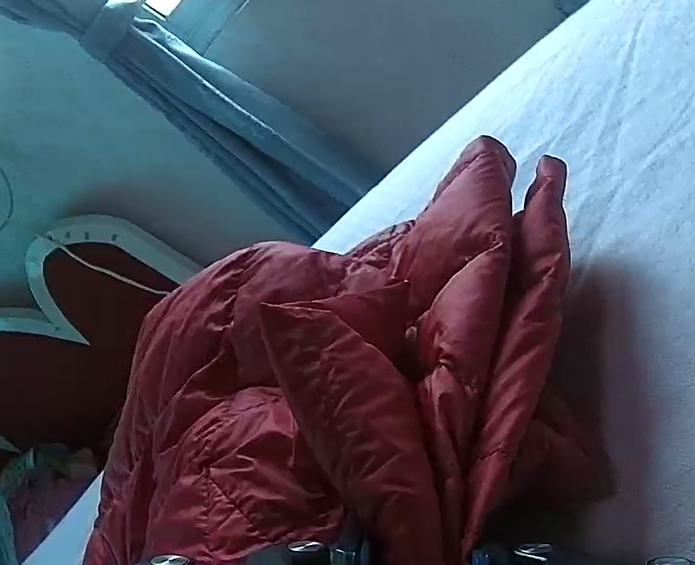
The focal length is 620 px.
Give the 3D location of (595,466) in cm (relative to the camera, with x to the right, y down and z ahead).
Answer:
(7.3, 5.4, 16.8)

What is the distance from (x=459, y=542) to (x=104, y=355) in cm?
166.2

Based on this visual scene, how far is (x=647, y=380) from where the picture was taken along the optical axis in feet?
0.562

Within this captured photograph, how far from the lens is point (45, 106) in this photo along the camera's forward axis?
1.243 m

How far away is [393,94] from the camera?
4.098ft

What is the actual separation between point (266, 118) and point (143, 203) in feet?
1.410

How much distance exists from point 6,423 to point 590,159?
79.60 inches

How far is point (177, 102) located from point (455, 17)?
553 millimetres

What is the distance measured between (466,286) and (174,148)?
127.3cm

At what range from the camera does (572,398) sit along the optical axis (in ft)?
0.633

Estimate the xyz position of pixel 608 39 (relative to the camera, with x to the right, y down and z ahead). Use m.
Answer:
(0.133, -0.134, 0.295)

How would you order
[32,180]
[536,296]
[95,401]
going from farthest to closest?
[95,401]
[32,180]
[536,296]

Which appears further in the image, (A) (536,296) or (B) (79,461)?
(B) (79,461)

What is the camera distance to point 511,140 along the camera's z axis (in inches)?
12.48

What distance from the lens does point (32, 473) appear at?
5.369 ft

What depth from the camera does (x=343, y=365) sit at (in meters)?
0.130

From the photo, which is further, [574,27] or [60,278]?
[60,278]

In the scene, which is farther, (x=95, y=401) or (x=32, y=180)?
(x=95, y=401)

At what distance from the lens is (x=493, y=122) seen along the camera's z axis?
13.48 inches

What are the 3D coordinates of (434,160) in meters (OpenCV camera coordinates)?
(0.052, -0.076, 0.379)

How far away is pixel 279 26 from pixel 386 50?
0.721 feet

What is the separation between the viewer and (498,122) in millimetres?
338

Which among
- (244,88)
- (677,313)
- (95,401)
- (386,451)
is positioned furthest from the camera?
(95,401)
